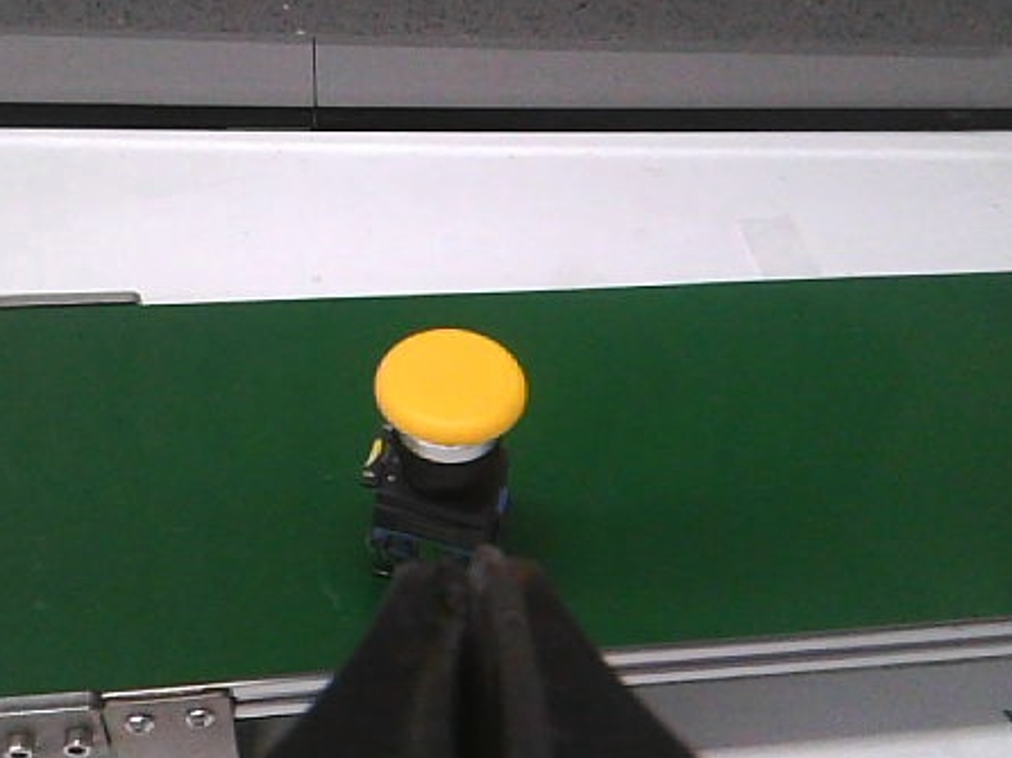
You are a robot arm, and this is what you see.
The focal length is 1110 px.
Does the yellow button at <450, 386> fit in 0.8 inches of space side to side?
No.
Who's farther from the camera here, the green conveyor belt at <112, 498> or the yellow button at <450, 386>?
the green conveyor belt
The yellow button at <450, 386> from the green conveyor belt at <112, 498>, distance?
Best guess: 12.1 centimetres.
